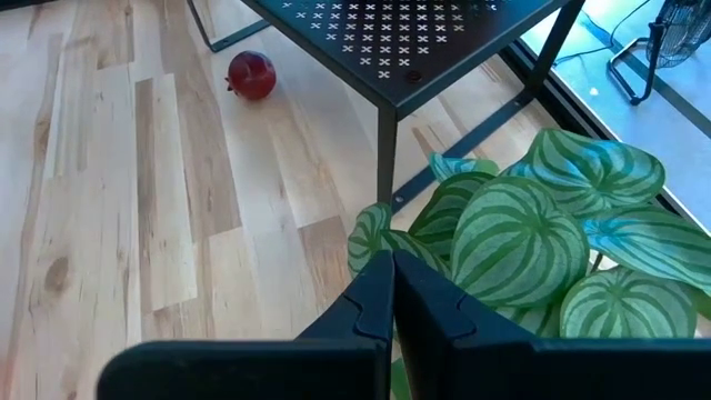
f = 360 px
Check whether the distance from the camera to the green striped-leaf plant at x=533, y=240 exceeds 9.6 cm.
Yes

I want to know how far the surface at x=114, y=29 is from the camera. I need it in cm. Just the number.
47.1

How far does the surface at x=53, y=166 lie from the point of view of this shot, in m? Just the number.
0.354

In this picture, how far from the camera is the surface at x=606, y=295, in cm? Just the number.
14.7

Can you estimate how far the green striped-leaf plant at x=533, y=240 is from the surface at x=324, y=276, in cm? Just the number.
17.5

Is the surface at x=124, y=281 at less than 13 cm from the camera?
No

